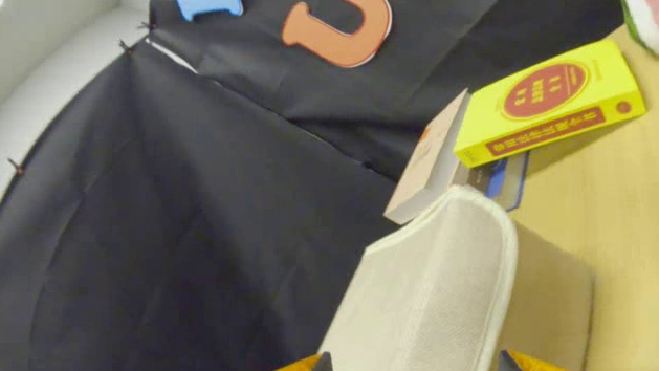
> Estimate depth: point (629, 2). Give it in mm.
226 millimetres
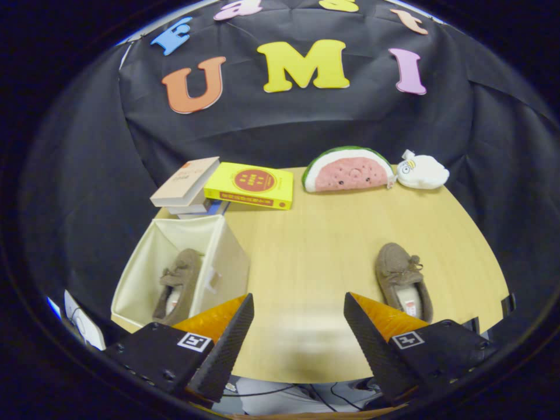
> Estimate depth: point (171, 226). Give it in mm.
358 millimetres
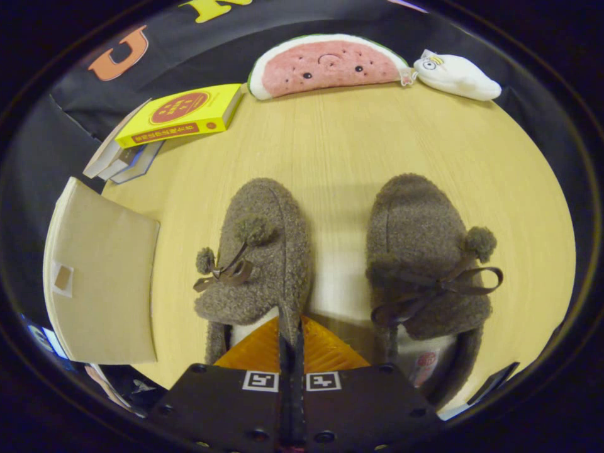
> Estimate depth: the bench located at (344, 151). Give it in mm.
228 millimetres
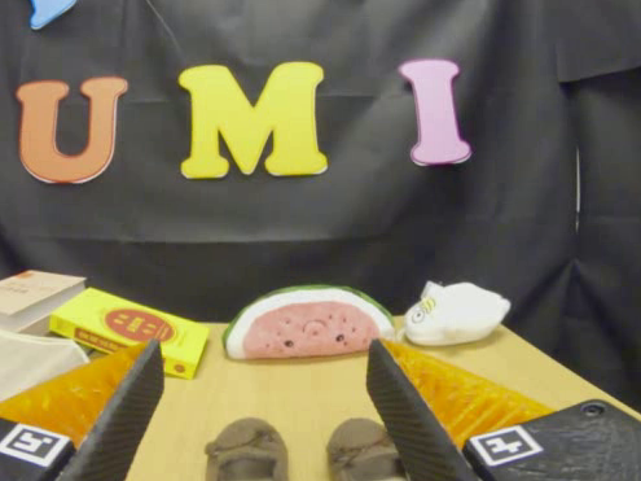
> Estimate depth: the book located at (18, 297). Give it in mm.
640 millimetres
